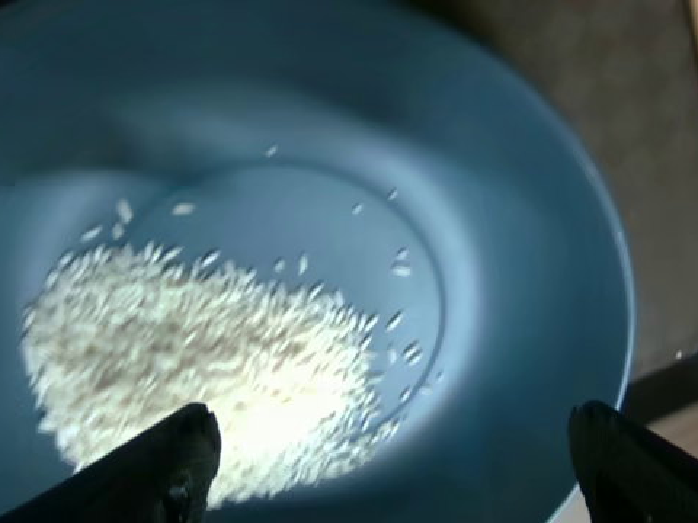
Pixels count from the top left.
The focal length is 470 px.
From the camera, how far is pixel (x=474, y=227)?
149mm
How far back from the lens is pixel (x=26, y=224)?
136mm
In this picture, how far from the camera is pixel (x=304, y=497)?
190mm
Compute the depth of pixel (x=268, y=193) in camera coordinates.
148mm
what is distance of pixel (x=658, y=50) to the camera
144mm
